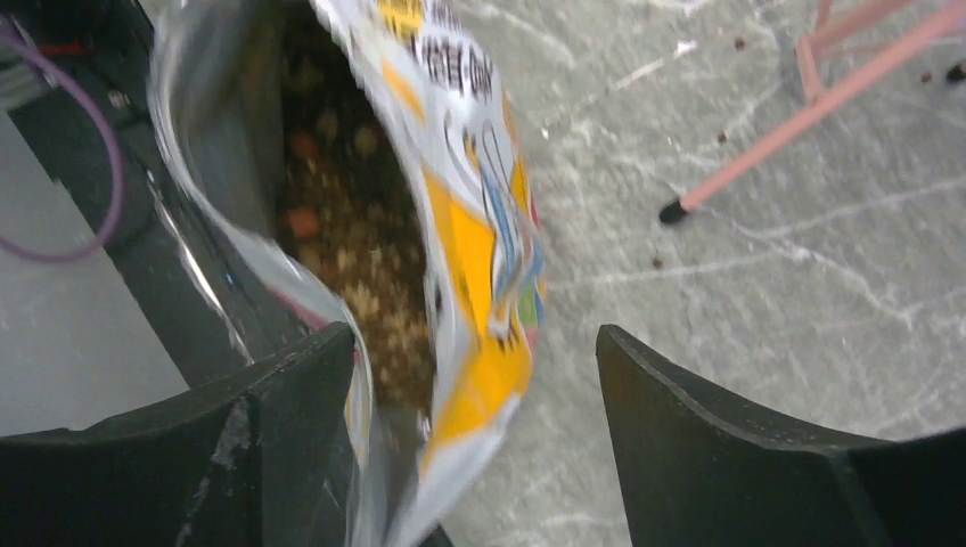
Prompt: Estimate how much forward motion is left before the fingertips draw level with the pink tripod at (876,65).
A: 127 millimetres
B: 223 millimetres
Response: B

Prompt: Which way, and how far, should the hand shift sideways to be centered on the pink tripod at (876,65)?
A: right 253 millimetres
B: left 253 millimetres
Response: A

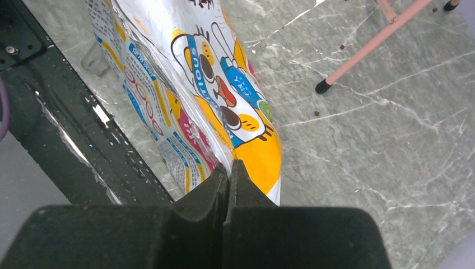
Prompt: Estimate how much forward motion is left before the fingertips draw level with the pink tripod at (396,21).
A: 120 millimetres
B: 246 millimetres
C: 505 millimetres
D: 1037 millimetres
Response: B

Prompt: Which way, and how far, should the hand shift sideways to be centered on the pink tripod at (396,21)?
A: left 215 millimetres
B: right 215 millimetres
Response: B

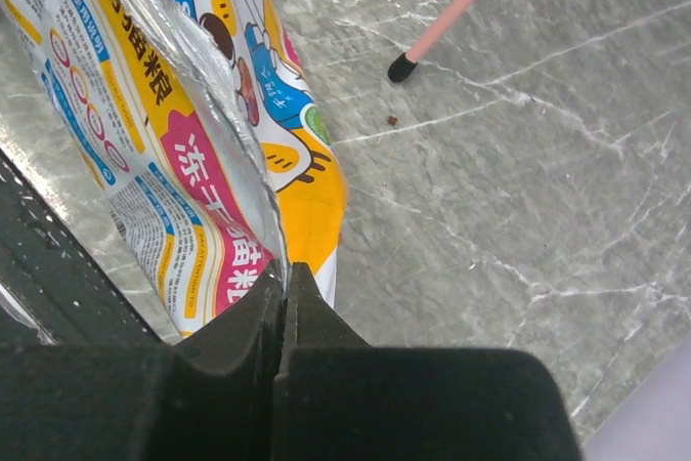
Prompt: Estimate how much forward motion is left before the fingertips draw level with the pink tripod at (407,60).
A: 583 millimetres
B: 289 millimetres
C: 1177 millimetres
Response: B

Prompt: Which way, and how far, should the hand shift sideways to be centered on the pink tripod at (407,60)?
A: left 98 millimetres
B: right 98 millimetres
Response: B

